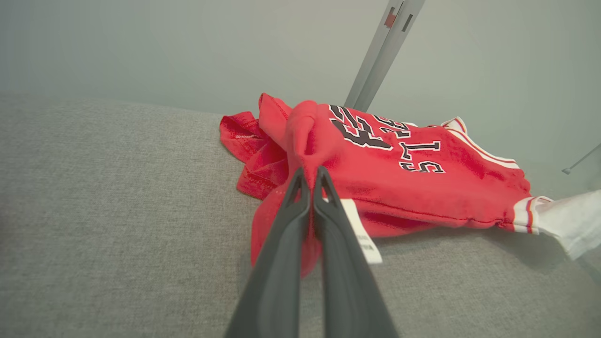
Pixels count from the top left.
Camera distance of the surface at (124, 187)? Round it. About 16 cm.
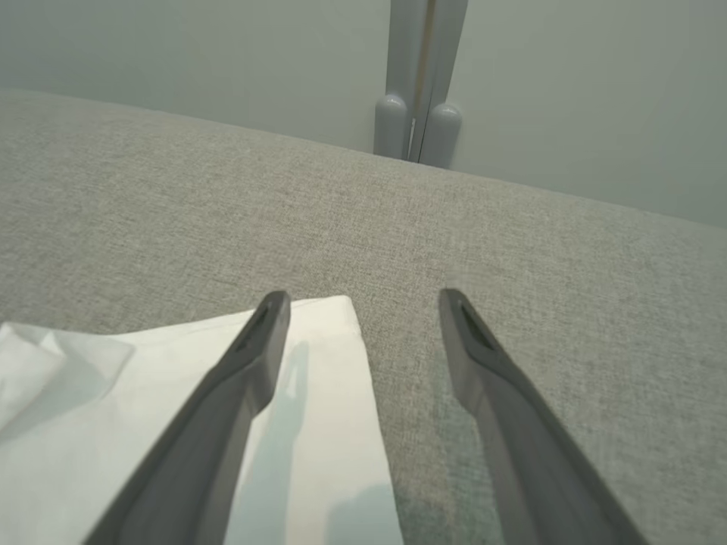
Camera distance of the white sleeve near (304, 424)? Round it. About 12 cm.
